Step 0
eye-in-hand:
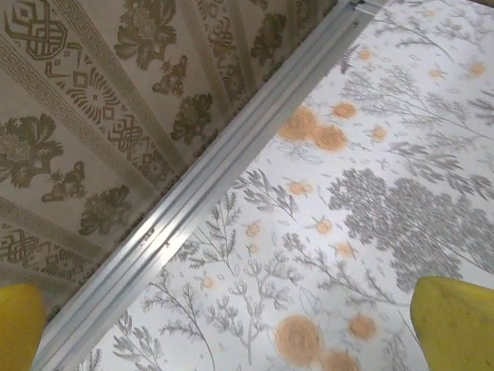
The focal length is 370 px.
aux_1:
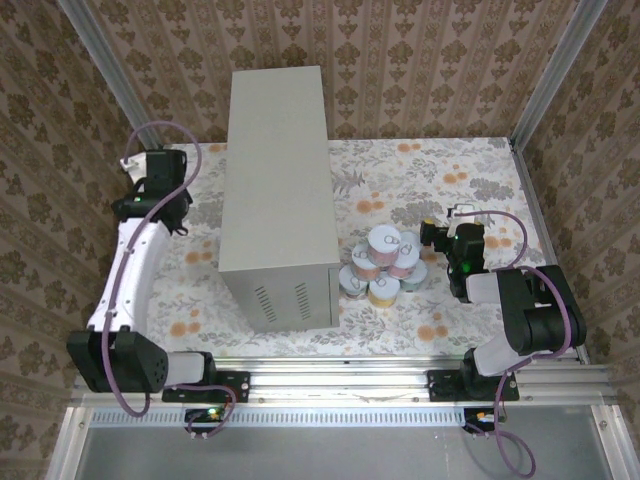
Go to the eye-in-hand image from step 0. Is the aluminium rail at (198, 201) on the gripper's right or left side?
left
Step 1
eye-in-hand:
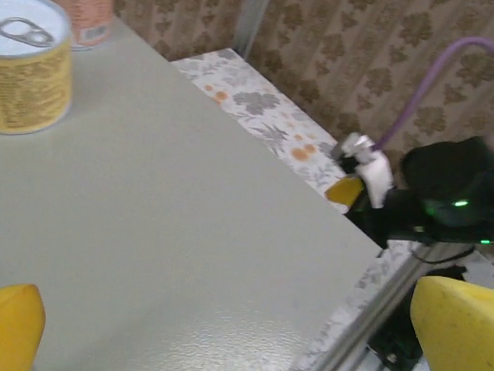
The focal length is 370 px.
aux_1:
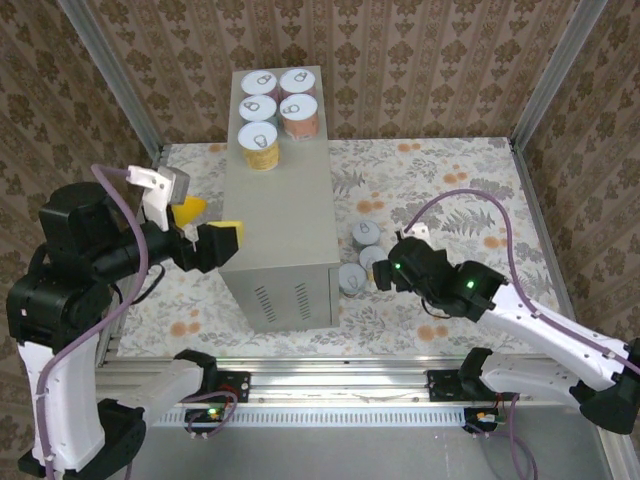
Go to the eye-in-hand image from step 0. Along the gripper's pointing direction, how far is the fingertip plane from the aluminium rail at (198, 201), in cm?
29.2 cm
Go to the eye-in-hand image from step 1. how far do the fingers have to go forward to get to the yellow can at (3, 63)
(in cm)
13.9 cm
